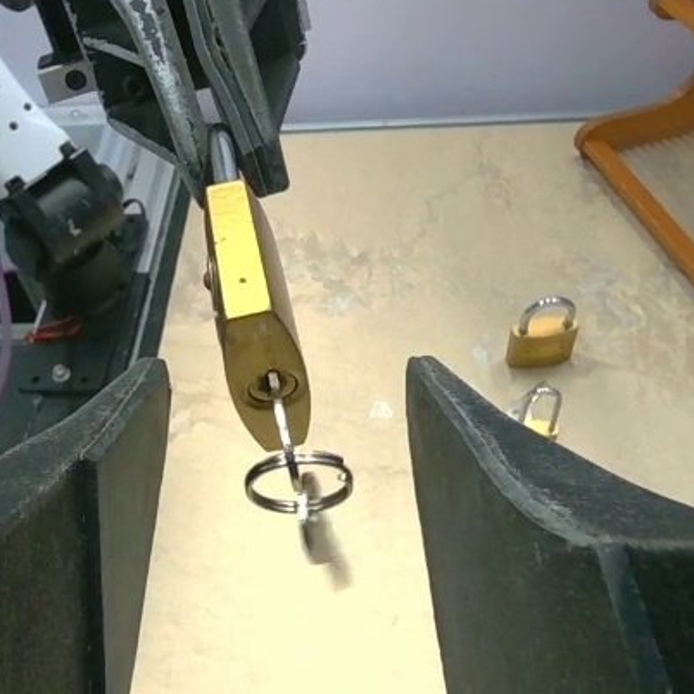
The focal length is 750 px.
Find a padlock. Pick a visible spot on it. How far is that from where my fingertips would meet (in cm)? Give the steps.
Where the fingertips would meet: pixel (287, 368), depth: about 15.0 cm
Padlock: pixel (542, 335), depth: about 53.8 cm
Forward = object depth - fingertip depth = 53.8 - 15.0 = 38.8 cm
Right of the fingertips: about 17.9 cm
Down from the fingertips: about 1.6 cm
Distance = sqrt(forward^2 + right^2 + down^2) = sqrt(38.8^2 + 17.9^2 + 1.6^2) = 42.8 cm
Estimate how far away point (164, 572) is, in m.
0.492
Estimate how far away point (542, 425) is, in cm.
50.7
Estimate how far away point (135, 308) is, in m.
0.636
